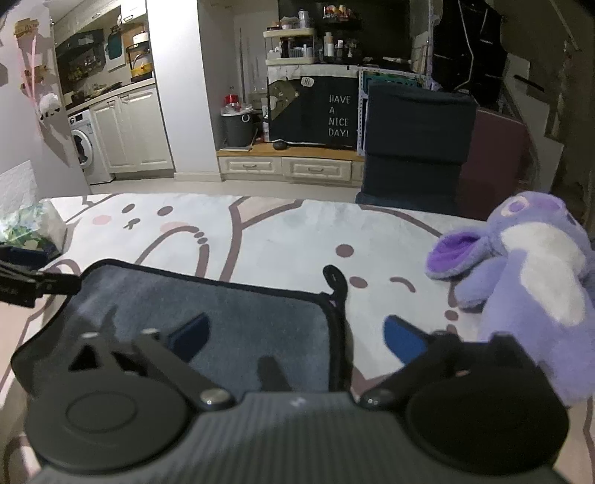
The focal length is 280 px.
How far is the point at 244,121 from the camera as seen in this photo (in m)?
1.84

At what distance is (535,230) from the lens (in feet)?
0.62

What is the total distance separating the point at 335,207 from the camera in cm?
35.6

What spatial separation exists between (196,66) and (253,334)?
1.97 metres

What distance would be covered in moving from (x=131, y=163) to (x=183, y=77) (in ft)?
3.48

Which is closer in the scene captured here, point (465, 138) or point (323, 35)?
point (465, 138)

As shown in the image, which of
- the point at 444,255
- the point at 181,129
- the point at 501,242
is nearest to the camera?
the point at 501,242

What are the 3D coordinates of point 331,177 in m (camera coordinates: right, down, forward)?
(0.239, -0.532, 1.883)

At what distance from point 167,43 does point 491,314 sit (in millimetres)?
2215

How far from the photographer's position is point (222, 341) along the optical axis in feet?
0.67

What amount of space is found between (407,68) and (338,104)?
0.60 m

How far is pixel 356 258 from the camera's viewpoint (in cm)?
28.5

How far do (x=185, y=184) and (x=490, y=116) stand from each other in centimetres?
222.4

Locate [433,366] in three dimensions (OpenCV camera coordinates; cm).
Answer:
(3.9, 3.2, 6.7)

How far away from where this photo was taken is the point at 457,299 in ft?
0.73

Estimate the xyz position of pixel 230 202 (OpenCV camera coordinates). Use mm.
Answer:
(-95, -71, 379)

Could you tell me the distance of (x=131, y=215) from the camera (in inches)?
14.73

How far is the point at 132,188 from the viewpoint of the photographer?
7.090 ft

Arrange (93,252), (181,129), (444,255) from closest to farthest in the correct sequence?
(444,255) → (93,252) → (181,129)

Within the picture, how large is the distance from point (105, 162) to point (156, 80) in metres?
1.12

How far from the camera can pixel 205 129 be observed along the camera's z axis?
1824mm

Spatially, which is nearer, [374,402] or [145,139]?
[374,402]
